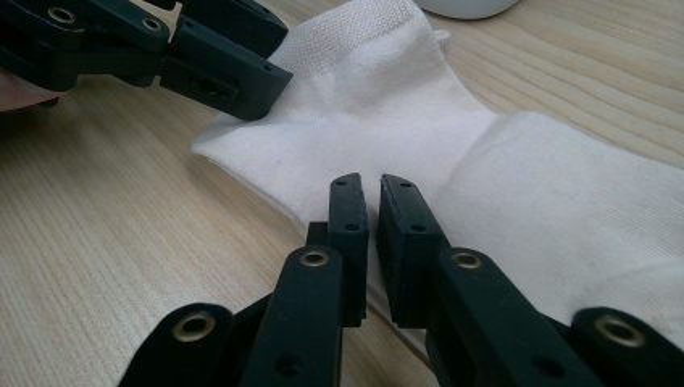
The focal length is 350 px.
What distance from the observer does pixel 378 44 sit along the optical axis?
0.354 feet

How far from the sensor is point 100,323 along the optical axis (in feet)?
0.344

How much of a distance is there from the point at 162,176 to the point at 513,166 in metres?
0.123

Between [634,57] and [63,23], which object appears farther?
[634,57]

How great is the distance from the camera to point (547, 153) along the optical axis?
106 millimetres

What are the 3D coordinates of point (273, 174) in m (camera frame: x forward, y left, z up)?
(0.107, 0.021, 0.006)

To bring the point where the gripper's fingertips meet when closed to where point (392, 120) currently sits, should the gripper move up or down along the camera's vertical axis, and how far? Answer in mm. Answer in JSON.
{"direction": "up", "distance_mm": 32}

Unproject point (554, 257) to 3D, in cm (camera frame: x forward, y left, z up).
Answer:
(9.2, -5.6, -1.7)

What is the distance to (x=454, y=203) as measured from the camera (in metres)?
0.102

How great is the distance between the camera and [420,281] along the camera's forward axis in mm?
74

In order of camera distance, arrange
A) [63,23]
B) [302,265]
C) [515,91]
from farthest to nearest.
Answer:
1. [515,91]
2. [63,23]
3. [302,265]

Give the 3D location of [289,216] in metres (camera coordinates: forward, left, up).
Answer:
(0.106, 0.016, -0.007)

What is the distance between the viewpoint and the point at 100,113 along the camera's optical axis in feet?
0.503

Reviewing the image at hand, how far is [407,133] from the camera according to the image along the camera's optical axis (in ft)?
0.401

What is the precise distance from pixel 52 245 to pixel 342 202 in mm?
108

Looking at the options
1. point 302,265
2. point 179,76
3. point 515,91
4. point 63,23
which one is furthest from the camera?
point 515,91

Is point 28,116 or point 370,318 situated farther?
point 28,116

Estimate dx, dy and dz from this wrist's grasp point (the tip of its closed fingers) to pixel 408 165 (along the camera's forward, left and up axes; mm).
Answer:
(1, -13, 16)

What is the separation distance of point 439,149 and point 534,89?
0.057 m

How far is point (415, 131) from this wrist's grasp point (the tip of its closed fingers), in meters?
0.035

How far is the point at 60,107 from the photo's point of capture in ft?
0.517

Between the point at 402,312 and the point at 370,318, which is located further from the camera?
the point at 370,318

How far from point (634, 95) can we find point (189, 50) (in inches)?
6.37

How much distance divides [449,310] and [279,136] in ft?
0.264

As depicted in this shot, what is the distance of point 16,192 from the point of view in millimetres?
134

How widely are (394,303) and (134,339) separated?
7.8 centimetres

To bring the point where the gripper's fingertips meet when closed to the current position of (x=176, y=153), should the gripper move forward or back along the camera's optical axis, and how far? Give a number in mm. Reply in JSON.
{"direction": "forward", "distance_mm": 25}
